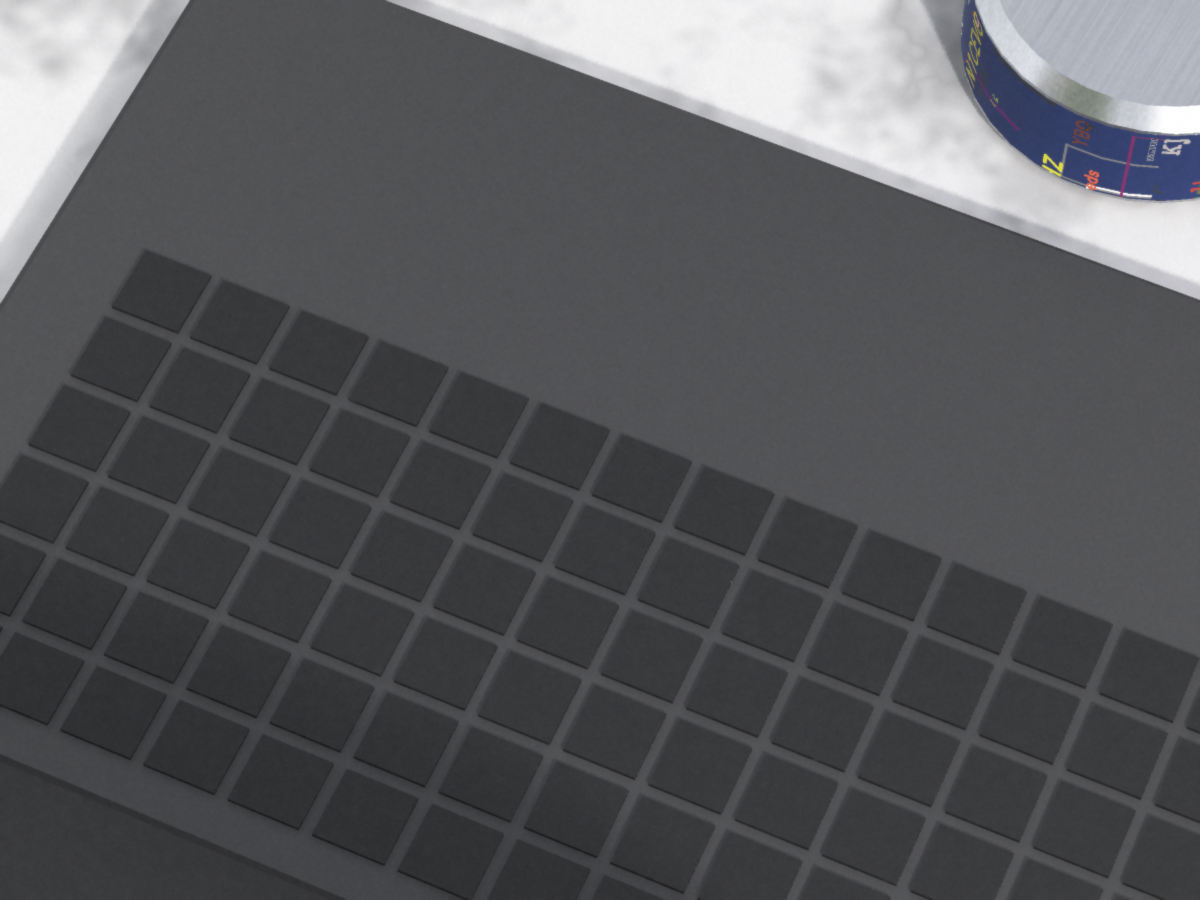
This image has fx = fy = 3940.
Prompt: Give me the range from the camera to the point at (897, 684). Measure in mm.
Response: 808 mm.

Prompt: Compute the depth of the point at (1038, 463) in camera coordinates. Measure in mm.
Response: 835 mm.

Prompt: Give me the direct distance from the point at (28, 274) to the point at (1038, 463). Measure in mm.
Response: 223 mm.

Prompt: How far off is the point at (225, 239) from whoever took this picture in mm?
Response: 863 mm.

